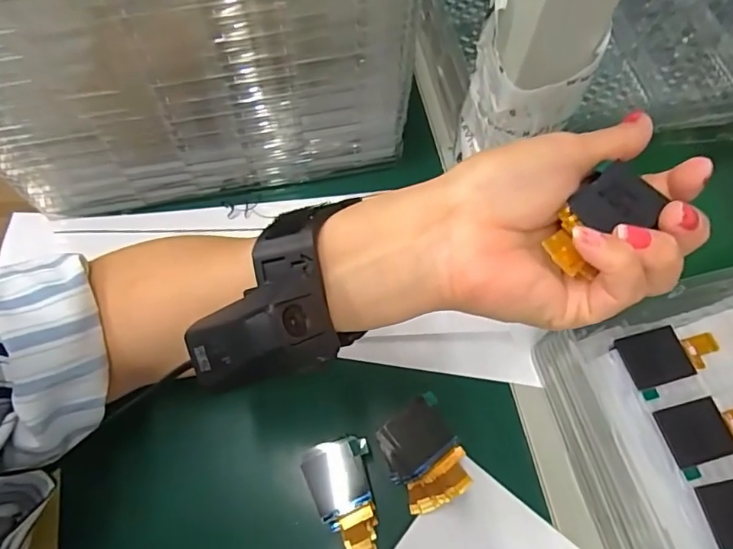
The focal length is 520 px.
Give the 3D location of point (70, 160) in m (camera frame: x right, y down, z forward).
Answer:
(-0.189, -0.072, 0.331)

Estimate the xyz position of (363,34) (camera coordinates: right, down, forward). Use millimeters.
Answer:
(-1, -131, 285)

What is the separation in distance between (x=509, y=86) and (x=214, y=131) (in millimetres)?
180

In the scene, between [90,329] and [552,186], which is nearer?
[552,186]

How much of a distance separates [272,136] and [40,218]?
18.7 cm

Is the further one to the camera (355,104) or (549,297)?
(355,104)

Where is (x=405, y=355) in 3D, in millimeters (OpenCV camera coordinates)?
(26, 53, 344)

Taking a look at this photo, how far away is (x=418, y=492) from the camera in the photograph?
0.30 m

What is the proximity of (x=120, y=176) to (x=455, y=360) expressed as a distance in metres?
0.26

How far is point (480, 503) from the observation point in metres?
0.31

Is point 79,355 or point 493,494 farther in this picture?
point 493,494

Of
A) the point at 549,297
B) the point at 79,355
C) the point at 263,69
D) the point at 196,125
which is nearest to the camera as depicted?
the point at 549,297

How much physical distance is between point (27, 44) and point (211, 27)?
0.09 metres

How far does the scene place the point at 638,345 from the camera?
272mm

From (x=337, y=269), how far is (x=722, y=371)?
0.686ft

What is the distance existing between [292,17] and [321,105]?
64 millimetres

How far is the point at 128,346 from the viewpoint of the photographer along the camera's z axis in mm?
264

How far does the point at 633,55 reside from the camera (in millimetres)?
421

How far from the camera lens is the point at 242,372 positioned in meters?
0.20

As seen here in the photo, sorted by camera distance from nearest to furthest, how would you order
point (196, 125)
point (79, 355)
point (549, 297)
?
point (549, 297) → point (79, 355) → point (196, 125)

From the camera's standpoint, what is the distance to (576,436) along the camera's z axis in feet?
0.99

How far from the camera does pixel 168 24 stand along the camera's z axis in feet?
0.84

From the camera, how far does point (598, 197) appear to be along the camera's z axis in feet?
0.67
